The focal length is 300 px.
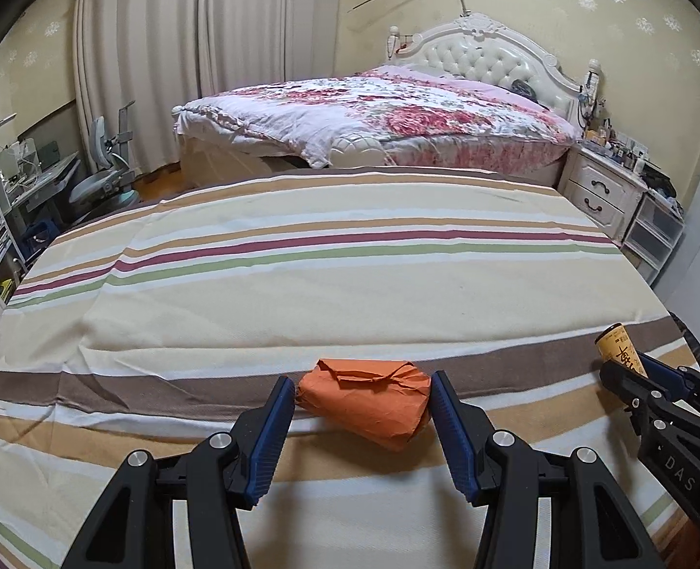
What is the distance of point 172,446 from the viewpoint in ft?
0.372

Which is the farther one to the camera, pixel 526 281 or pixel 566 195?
pixel 566 195

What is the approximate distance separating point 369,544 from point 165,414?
0.118 m

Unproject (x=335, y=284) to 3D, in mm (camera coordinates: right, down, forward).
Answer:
(-10, 0, 198)

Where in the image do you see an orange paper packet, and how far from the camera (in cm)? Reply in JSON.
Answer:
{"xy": [364, 404], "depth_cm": 10.5}

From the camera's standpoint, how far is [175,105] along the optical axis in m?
1.854

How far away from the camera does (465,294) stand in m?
0.192

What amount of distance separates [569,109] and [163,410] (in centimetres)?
235.6

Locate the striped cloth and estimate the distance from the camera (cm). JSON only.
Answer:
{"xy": [307, 292], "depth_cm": 19.2}

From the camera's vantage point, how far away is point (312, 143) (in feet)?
1.604

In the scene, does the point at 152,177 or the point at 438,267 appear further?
the point at 152,177

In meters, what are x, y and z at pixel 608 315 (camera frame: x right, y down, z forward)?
(0.210, 0.021, 0.175)

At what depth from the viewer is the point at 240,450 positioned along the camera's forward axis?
7.2 cm

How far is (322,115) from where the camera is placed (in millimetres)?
536

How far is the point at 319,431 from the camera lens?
0.412 ft

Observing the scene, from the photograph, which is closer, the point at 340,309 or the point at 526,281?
the point at 340,309

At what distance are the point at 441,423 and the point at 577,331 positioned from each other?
147 mm

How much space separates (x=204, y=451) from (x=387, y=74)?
8.312ft

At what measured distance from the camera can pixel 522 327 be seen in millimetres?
170

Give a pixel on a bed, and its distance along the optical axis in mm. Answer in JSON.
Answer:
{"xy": [381, 112], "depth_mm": 573}
